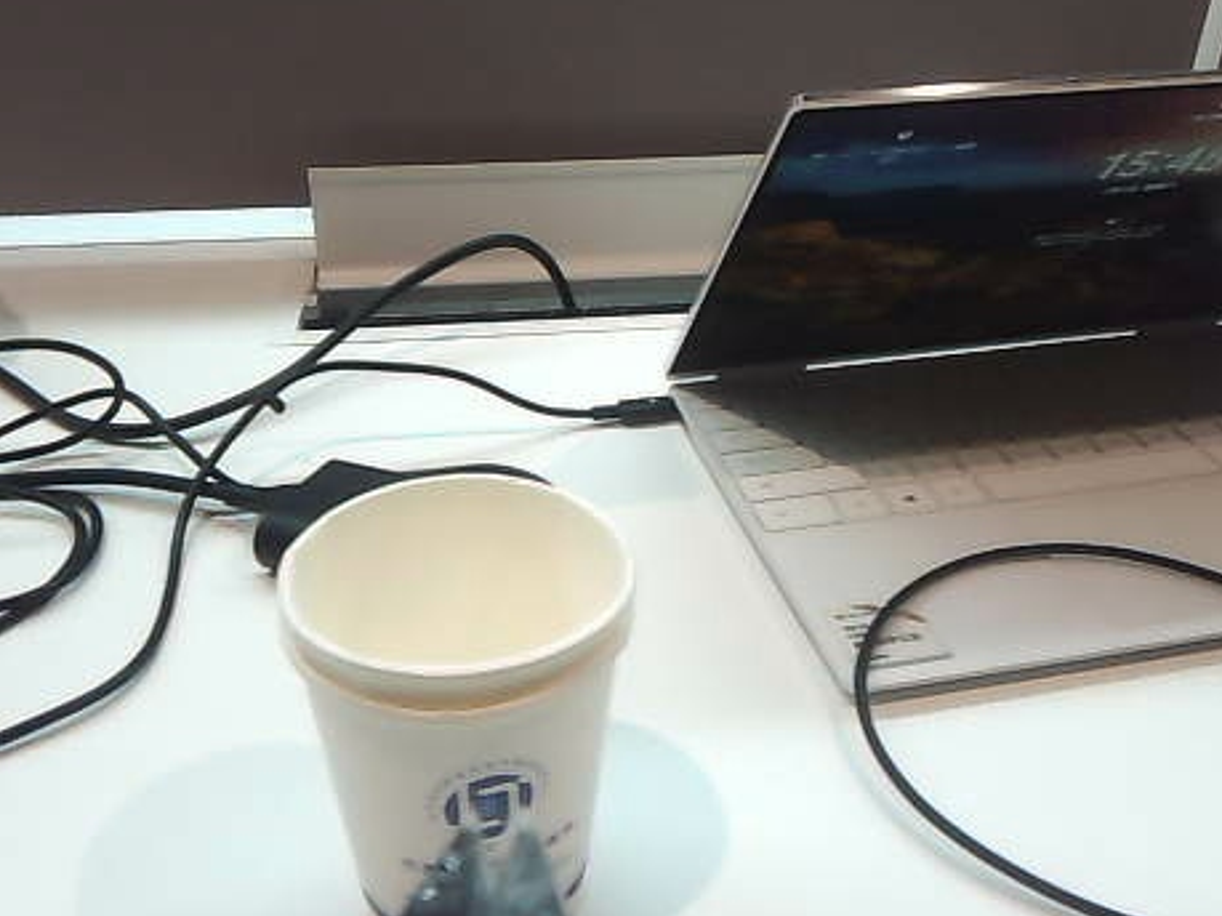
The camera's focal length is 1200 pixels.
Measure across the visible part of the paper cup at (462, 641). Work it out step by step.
Physical span ≈ 8.1 cm
Opposite edges: (441, 474), (487, 833)
Apparent span = √((487 − 441)² + (833 − 474)²) = 362 px
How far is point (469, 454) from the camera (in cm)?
48.4
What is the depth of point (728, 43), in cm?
67.6
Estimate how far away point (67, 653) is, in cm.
37.5
